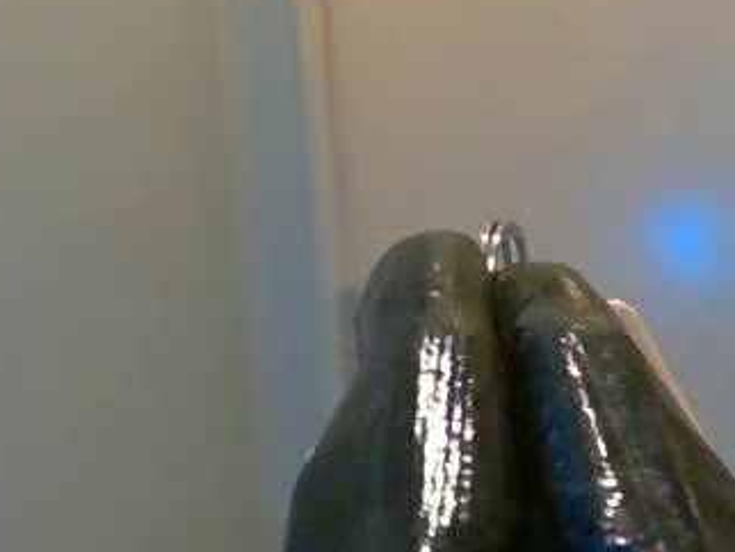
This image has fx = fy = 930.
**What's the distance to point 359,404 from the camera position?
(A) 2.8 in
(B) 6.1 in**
A

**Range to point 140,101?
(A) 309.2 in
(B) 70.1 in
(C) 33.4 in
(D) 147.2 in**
C

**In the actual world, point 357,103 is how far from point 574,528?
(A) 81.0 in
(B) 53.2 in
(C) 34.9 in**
C

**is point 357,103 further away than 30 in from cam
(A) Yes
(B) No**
A

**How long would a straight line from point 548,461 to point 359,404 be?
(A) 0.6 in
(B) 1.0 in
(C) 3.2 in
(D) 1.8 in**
A

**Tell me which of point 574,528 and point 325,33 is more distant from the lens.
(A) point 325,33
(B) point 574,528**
A

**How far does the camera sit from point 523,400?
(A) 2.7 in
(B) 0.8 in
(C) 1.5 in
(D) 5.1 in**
A

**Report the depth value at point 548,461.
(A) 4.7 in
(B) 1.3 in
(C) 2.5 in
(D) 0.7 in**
C

